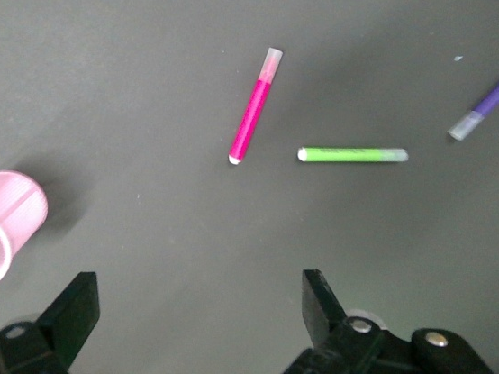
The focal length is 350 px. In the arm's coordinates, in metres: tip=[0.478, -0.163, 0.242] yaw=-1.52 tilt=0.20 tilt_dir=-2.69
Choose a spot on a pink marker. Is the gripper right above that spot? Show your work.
Pink marker: pixel (261, 89)
Going straight down, the gripper lands at: (197, 157)
Error right in the picture ≈ 0.073 m
Error up in the picture ≈ 0.076 m
Picture right, in the arm's axes = (cos(yaw), sin(yaw)) = (cos(-1.52), sin(-1.52)) = (0.051, -0.999)
Picture up, in the arm's axes = (-sin(yaw), cos(yaw)) = (0.999, 0.051)
Move = error right × picture right + error up × picture up = 0.073 × (0.051, -0.999) + 0.076 × (0.999, 0.051) = (0.080, -0.069) m
Goal = tip + move = (0.478, -0.163) + (0.080, -0.069) = (0.558, -0.232) m
Length of the move = √(0.080² + (-0.069)²) = 0.106 m
Lined up (within 0.02 m)? 0.106 ≥ 0.02, so no
